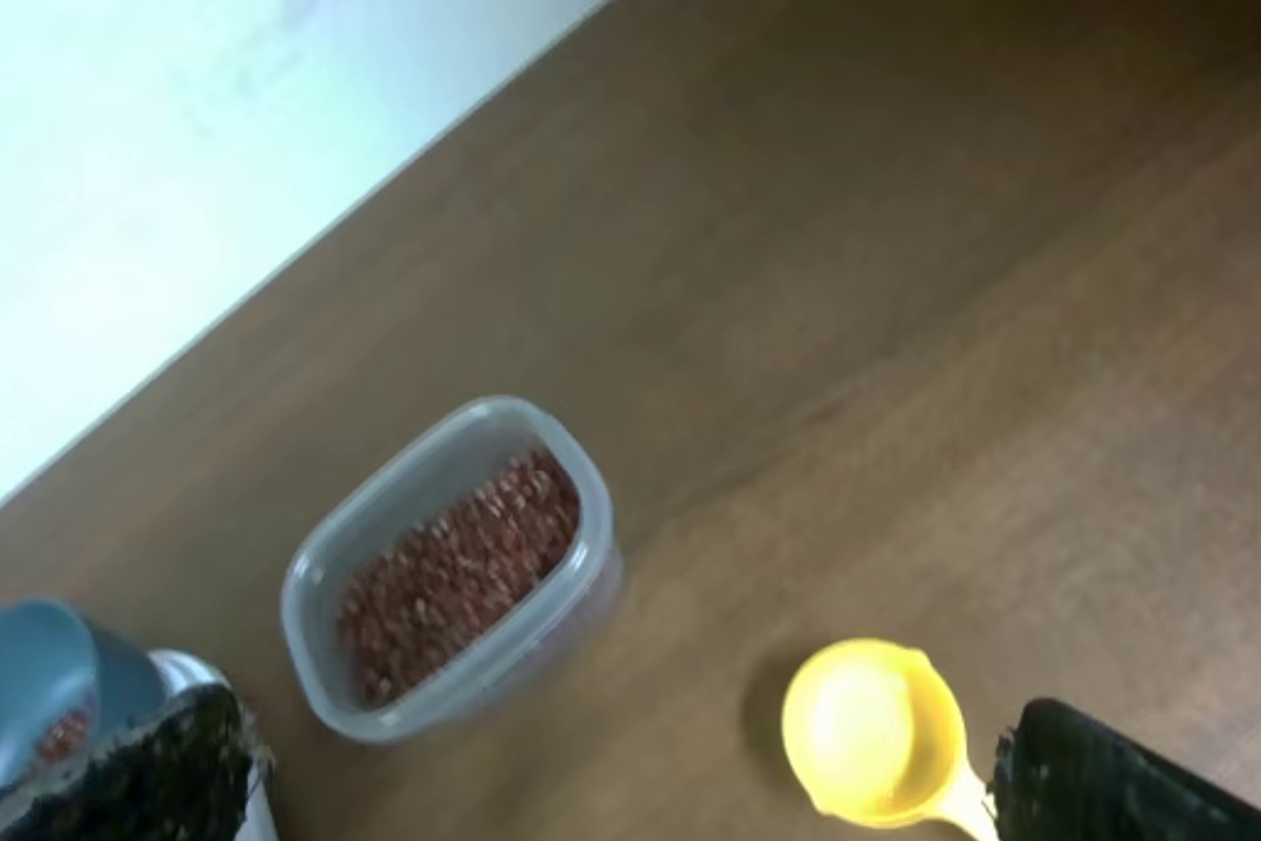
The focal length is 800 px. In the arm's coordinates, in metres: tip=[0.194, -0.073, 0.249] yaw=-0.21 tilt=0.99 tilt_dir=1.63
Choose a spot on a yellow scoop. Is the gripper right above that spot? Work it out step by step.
Yellow scoop: pixel (872, 714)
Spot straight below the gripper: (893, 836)
Gap right in the picture ≈ 0.000 m
Gap up in the picture ≈ 0.043 m
Picture right, in the arm's axes = (cos(yaw), sin(yaw)) = (cos(-0.21), sin(-0.21)) = (0.978, -0.208)
Picture up, in the arm's axes = (-sin(yaw), cos(yaw)) = (0.208, 0.978)
Move = gap right × picture right + gap up × picture up = 0.000 × (0.978, -0.208) + 0.043 × (0.208, 0.978) = (0.009, 0.042) m
New position = tip + move = (0.194, -0.073) + (0.009, 0.042) = (0.203, -0.031) m
Length of the move = √(0.009² + 0.042²) = 0.043 m
Lined up (within 0.02 m)? 0.043 ≥ 0.02, so no
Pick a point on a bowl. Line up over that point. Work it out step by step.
Bowl: pixel (496, 430)
Spot straight below the gripper: (893, 836)
Gap right in the picture ≈ -0.154 m
Gap up in the picture ≈ 0.178 m
Picture right, in the arm's axes = (cos(yaw), sin(yaw)) = (cos(-0.21), sin(-0.21)) = (0.978, -0.208)
Picture up, in the arm's axes = (-sin(yaw), cos(yaw)) = (0.208, 0.978)
Move = gap right × picture right + gap up × picture up = -0.154 × (0.978, -0.208) + 0.178 × (0.208, 0.978) = (-0.114, 0.206) m
New position = tip + move = (0.194, -0.073) + (-0.114, 0.206) = (0.080, 0.133) m
Length of the move = √((-0.114)² + 0.206²) = 0.235 m
Lined up before moving (within 0.02 m)? 0.235 ≥ 0.02, so no
